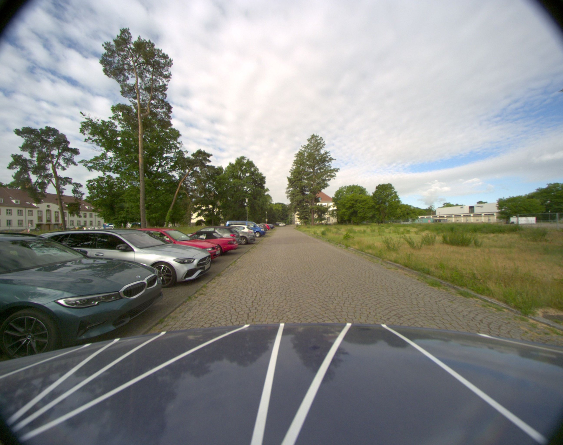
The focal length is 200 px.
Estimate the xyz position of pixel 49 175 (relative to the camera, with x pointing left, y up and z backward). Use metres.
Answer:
(46.86, 9.93, -39.79)

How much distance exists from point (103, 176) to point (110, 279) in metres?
75.1

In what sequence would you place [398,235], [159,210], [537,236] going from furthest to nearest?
[159,210]
[398,235]
[537,236]

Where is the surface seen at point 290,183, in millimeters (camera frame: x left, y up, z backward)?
(-2756, 13318, -64664)

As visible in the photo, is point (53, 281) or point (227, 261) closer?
point (53, 281)

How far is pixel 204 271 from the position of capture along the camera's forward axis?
18.0 ft

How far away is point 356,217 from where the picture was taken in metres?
67.1

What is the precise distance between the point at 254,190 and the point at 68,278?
2718 inches

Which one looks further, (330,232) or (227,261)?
(330,232)

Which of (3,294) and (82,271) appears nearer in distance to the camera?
(3,294)

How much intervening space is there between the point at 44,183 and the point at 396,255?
61.6m

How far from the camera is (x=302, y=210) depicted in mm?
63301

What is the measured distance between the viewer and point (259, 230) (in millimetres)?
23242

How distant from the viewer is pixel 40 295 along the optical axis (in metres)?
2.50

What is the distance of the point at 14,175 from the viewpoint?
35065 mm

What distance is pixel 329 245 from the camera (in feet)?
48.1

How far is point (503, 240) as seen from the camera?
523 inches

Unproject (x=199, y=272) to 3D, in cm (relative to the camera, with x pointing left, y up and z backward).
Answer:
(227, -129, -538)

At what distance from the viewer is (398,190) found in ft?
171

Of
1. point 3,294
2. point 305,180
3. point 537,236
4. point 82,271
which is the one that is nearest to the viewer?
point 3,294

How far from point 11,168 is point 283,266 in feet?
184

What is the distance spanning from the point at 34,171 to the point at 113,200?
2294 centimetres

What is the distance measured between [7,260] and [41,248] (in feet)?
2.42
